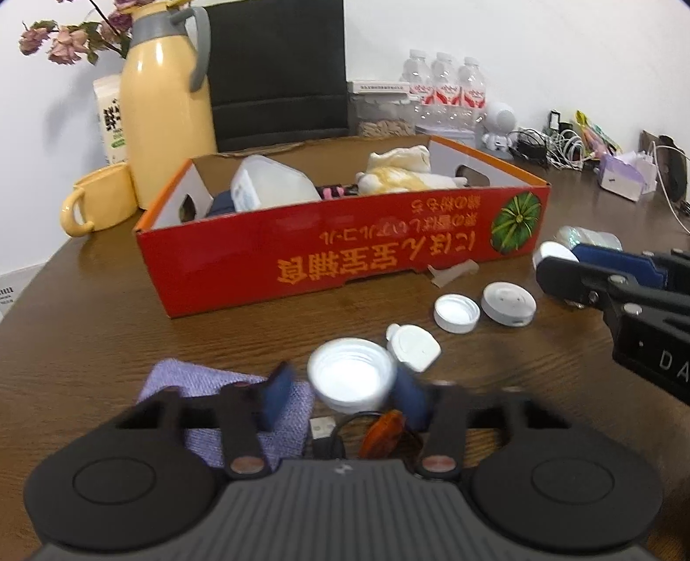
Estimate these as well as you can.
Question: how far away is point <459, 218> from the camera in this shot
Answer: Roughly 0.230 metres.

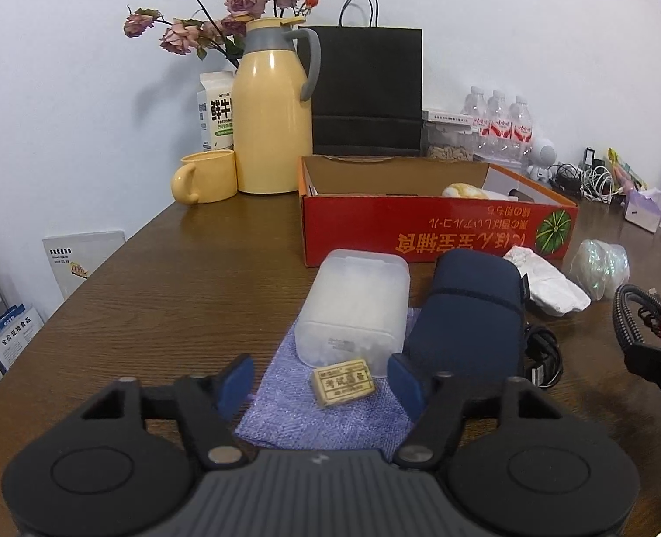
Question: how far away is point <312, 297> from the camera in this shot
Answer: Roughly 0.201 metres.

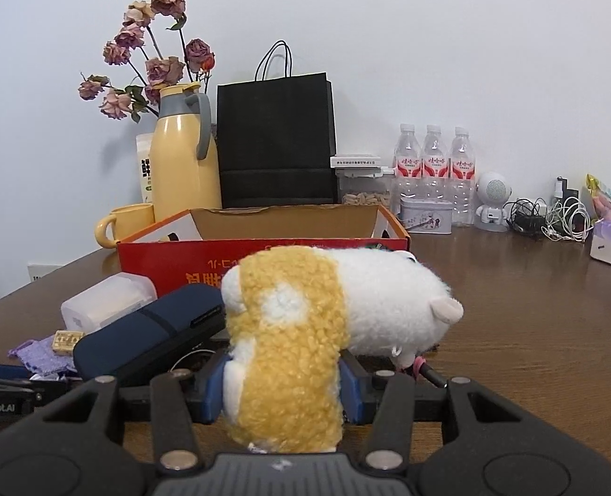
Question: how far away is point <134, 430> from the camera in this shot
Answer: Roughly 0.181 metres.

